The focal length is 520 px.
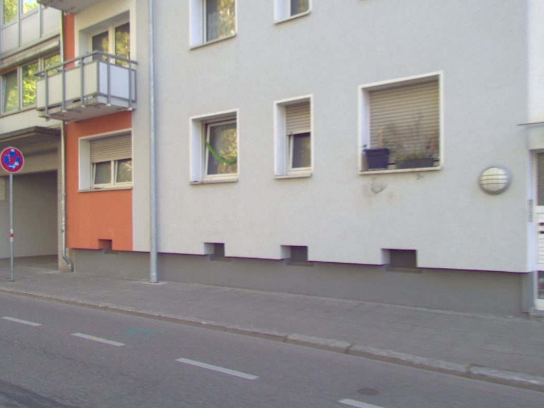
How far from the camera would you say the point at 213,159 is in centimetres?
1113

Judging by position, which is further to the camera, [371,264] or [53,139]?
[53,139]

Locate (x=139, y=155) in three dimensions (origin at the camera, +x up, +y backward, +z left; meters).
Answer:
(1.07, -11.51, 3.02)

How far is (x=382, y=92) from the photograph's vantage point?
28.2ft

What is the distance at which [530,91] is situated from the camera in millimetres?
7180

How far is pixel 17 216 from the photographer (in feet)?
58.4

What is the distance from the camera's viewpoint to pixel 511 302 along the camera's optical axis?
736cm

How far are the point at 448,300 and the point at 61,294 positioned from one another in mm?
7151

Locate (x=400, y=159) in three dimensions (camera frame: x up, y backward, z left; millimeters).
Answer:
(664, -8176, -1937)

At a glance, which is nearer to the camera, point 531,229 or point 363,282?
point 531,229

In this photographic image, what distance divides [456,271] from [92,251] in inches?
346

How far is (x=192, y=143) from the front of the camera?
10.6 metres

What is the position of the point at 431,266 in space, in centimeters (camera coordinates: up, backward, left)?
(-88, -780, -229)

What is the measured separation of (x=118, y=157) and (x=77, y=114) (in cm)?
138

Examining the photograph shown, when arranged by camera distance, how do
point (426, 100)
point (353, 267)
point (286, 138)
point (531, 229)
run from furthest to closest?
point (286, 138) > point (353, 267) > point (426, 100) > point (531, 229)

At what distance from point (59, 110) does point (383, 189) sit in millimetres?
7679

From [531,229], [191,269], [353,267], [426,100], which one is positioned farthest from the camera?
[191,269]

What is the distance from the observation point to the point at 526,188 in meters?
7.19

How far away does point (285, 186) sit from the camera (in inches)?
365

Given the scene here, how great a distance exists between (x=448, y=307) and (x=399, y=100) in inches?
124

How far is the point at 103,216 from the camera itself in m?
12.3

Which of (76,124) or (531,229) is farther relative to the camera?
(76,124)

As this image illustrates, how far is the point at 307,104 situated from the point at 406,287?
3.49m
